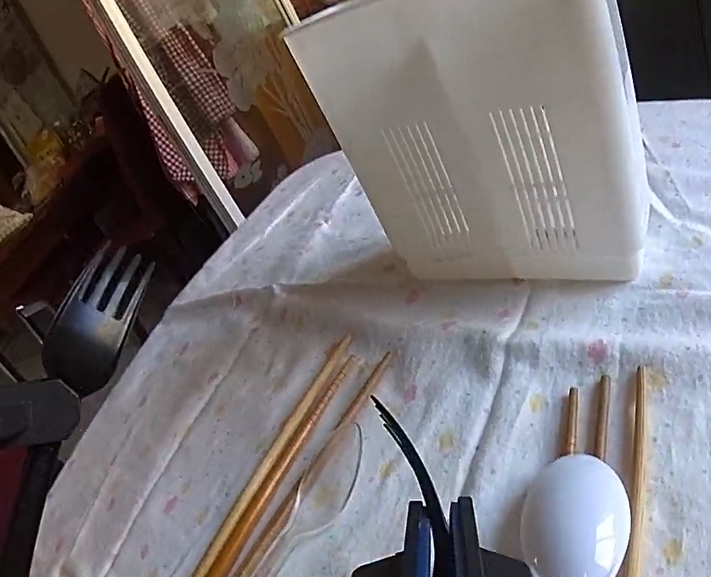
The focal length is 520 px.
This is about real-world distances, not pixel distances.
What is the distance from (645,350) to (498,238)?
9.1 centimetres

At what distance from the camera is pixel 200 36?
124.4 cm

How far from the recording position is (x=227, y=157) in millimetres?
1332

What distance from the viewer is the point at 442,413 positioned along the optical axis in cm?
22.0

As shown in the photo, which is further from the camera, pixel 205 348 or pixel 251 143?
pixel 251 143

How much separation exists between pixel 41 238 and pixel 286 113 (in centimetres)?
100.7

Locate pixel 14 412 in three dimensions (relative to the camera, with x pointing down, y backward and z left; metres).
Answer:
(0.031, -0.131, 0.105)

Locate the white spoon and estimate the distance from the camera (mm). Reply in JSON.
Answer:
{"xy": [576, 522], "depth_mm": 135}

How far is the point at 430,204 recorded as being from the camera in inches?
10.16

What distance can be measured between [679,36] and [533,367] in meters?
1.774

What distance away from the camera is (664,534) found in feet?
0.442

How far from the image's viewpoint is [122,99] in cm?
154.1

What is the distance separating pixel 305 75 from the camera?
237 millimetres

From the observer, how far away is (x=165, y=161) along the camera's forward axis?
146.0 cm

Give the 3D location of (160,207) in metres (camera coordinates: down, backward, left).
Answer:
(-0.307, -1.763, 0.689)

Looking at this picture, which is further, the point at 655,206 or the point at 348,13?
the point at 655,206

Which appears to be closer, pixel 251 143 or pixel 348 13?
pixel 348 13

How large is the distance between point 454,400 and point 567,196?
0.340 ft

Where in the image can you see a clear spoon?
(330, 484)
